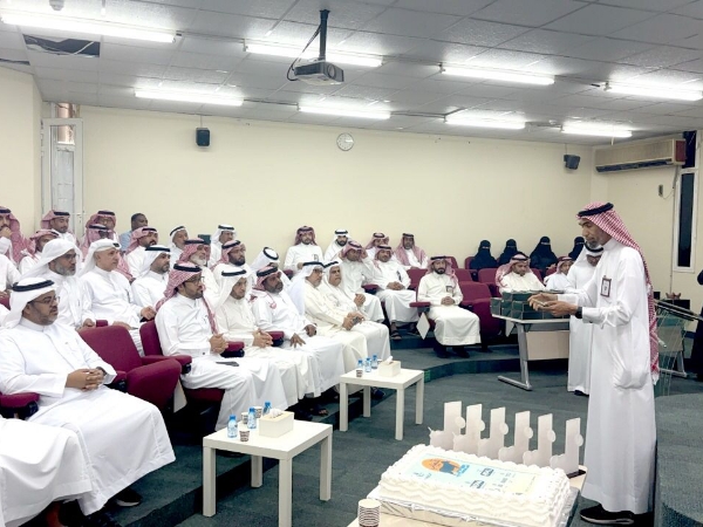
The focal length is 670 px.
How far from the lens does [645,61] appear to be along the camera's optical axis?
6400 mm

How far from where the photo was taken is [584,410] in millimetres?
6215

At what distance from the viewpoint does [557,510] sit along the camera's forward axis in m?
2.38

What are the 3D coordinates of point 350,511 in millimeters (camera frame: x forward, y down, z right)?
(3895, 1450, -3)

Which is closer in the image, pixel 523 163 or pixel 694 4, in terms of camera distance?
pixel 694 4

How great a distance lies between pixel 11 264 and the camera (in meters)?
6.15

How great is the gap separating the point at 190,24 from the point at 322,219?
18.7 ft

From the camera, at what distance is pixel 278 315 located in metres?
6.21

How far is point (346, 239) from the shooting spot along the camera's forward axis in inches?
417

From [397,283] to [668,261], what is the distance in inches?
206

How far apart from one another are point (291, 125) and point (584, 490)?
8052mm

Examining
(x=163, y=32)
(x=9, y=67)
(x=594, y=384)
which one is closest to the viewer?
(x=594, y=384)

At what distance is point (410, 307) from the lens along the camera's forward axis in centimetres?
844

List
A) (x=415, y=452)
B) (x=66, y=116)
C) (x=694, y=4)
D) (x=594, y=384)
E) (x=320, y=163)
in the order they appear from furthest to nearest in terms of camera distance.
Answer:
(x=320, y=163) > (x=66, y=116) > (x=694, y=4) > (x=594, y=384) > (x=415, y=452)

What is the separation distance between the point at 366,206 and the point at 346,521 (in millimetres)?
7947

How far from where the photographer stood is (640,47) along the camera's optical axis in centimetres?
593

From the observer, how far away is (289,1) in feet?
16.3

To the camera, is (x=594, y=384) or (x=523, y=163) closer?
(x=594, y=384)

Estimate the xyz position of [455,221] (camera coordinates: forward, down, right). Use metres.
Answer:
(12.00, -0.75, 1.87)

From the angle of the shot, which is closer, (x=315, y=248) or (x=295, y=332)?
(x=295, y=332)

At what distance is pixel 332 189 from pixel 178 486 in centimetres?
772

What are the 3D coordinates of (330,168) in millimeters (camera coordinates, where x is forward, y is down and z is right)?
(11051, -1585, -340)

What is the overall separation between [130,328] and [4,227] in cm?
212
